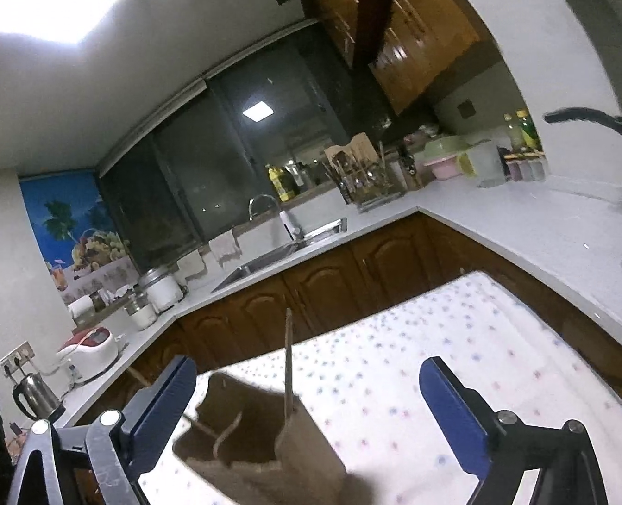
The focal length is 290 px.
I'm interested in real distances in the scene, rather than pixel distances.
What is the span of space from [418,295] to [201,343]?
122.6 cm

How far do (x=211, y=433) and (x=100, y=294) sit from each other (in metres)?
1.89

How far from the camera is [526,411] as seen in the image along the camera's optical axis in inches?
8.12

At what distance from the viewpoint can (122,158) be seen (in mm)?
2047

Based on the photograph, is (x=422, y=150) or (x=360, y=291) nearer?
(x=360, y=291)

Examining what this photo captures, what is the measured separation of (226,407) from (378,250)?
3.616 ft

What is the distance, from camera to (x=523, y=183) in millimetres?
754

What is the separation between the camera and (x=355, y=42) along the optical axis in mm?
1202

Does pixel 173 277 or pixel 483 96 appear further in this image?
pixel 173 277

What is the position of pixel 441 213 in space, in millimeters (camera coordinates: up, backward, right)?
(139, -891, 440)

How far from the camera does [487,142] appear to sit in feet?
2.78

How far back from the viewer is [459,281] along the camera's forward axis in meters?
0.54

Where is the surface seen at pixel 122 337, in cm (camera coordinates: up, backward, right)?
(-47.2, -135.0, -110.0)

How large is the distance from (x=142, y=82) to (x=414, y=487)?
2.25 metres

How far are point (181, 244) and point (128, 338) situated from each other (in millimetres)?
925

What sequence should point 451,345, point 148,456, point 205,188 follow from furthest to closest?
point 205,188, point 451,345, point 148,456

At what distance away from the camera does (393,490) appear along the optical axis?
209 millimetres

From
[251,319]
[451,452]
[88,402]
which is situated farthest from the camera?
[251,319]

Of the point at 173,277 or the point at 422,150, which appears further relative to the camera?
the point at 173,277

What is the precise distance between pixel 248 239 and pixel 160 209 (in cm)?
90.0

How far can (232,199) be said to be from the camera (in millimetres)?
2032

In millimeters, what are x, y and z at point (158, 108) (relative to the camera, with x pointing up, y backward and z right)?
(1198, -1856, -1211)

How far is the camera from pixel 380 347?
47.6 cm
